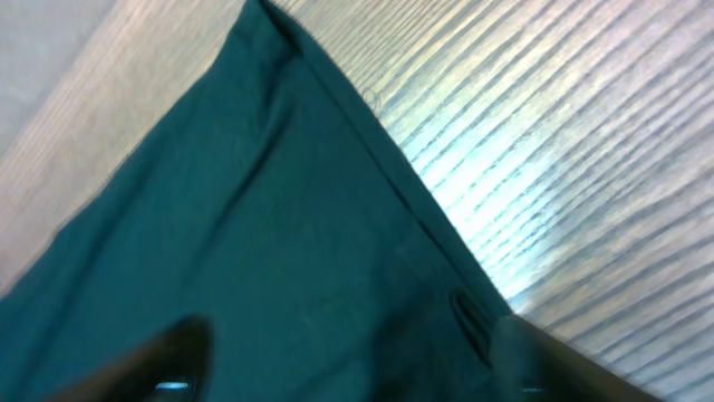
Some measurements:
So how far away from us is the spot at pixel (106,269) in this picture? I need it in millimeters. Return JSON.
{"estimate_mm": 269}
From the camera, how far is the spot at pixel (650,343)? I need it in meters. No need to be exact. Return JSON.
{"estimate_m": 0.14}
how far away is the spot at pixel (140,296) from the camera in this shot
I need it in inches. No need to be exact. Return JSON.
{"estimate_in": 10}
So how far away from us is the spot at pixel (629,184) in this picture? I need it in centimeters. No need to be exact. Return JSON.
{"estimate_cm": 15}
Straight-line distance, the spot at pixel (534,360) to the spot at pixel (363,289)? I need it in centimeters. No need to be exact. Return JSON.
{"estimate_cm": 12}
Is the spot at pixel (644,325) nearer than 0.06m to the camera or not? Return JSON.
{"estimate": false}
